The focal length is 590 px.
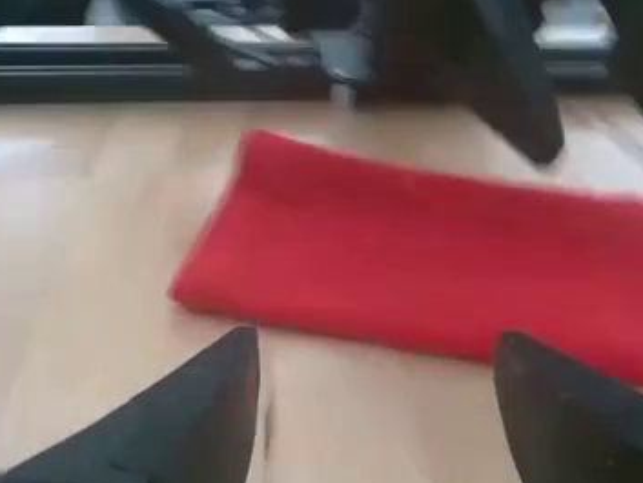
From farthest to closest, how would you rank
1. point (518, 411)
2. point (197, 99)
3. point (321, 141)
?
point (197, 99), point (321, 141), point (518, 411)

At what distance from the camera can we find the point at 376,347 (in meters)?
0.233

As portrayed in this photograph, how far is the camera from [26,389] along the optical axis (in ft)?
0.693

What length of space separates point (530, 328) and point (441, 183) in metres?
0.092

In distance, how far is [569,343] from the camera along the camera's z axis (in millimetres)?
224

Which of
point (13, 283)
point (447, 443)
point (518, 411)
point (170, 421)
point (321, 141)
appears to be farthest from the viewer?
point (321, 141)

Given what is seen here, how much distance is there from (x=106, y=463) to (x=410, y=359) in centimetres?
17.8

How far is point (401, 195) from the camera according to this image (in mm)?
292

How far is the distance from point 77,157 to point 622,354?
0.312 meters

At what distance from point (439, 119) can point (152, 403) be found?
1.253 feet

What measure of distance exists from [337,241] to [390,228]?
27 mm

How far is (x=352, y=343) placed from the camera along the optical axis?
0.769 feet

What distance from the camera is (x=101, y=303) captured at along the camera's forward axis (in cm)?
25.1

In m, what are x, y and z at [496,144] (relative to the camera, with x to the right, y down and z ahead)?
(0.116, -0.064, 0.394)

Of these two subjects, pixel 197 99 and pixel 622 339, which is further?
pixel 197 99

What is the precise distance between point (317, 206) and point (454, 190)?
0.221 feet

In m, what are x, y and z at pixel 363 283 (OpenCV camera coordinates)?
(0.018, 0.018, 0.251)

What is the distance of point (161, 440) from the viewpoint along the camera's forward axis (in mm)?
66

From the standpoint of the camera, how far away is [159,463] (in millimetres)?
61

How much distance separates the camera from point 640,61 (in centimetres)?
20.3

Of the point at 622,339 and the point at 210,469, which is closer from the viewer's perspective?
the point at 210,469

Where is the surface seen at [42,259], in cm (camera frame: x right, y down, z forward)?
(-13.0, 0.9, 27.6)

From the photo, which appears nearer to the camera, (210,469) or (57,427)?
(210,469)
